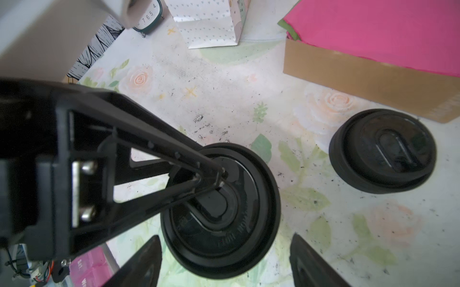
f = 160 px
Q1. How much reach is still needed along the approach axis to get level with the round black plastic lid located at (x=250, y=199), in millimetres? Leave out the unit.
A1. 17

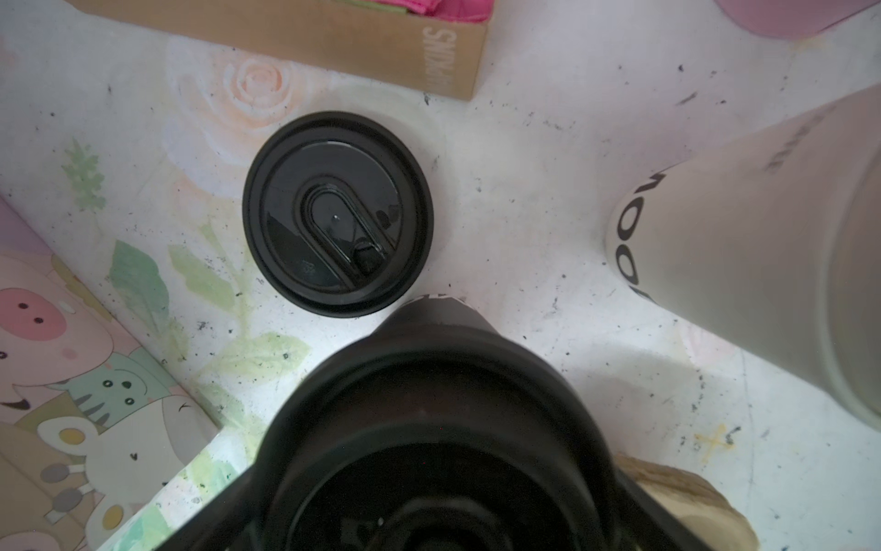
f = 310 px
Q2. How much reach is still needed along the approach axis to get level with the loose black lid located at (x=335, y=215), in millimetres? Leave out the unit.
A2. 73

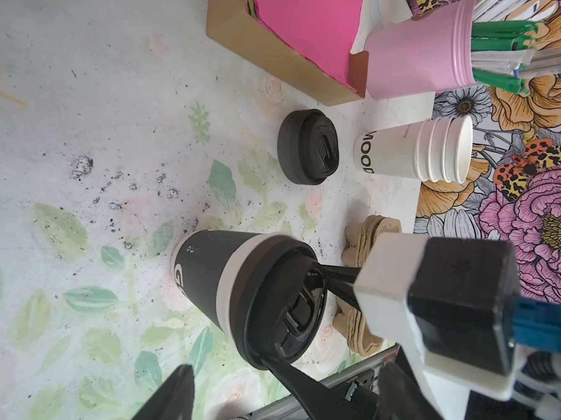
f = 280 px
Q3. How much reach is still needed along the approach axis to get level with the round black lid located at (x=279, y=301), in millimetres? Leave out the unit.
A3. 74

